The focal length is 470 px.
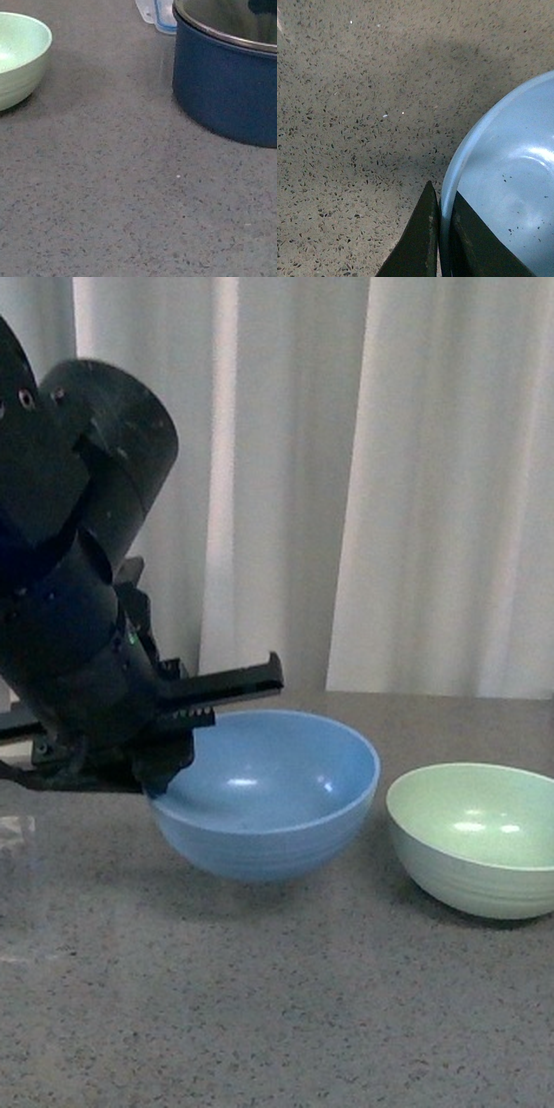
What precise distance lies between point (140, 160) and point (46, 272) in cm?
11.7

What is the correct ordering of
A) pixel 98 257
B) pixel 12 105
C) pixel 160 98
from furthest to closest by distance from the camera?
pixel 160 98 > pixel 12 105 > pixel 98 257

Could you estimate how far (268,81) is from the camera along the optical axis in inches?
13.25

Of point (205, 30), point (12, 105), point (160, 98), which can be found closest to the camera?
point (205, 30)

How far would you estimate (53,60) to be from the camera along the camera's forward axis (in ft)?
1.593

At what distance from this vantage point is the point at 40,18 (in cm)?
58.2

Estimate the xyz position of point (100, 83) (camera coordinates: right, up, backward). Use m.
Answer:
(-0.037, 0.054, -0.449)

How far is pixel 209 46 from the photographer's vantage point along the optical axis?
0.347m

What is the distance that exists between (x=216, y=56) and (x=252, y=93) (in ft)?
0.123

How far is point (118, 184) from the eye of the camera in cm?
33.5

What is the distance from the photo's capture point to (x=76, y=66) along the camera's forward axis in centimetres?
47.7

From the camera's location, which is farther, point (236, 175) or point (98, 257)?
point (236, 175)

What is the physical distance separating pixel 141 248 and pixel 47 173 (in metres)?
0.094

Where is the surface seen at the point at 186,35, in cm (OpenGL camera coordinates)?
(3.8, 8.1, -36.7)

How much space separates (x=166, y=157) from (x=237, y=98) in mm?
69

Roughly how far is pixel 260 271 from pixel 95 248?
0.096 metres

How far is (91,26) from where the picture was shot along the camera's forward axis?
565 millimetres

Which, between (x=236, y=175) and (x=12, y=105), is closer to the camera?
(x=236, y=175)

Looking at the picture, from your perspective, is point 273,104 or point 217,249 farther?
point 273,104

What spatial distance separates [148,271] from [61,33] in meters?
0.349

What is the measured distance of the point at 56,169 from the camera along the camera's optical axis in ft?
1.131

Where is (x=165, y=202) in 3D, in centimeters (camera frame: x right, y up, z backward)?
(1.8, -4.2, -32.3)

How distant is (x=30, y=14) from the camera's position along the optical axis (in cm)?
59.3
